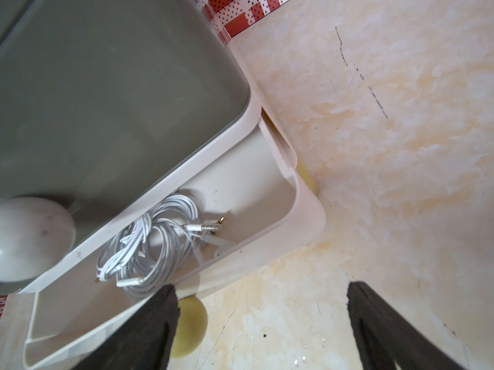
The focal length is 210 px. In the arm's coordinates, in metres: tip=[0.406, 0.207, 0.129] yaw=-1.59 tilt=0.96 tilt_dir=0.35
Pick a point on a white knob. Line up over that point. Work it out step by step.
White knob: at (19, 236)
Going straight down, the gripper lands at: (318, 289)
Offset right in the picture ≈ -0.061 m
Offset up in the picture ≈ 0.020 m
Picture right, in the arm's axes = (cos(yaw), sin(yaw)) = (cos(-1.59), sin(-1.59)) = (-0.019, -1.000)
Picture up, in the arm's axes = (-sin(yaw), cos(yaw)) = (1.000, -0.019)
Move = offset right × picture right + offset up × picture up = -0.061 × (-0.019, -1.000) + 0.020 × (1.000, -0.019) = (0.021, 0.061) m
Target = tip + move = (0.406, 0.207) + (0.021, 0.061) = (0.427, 0.268) m
Length of the move = √(0.021² + 0.061²) = 0.065 m
Lined up already (within 0.02 m)? 0.065 ≥ 0.02, so no
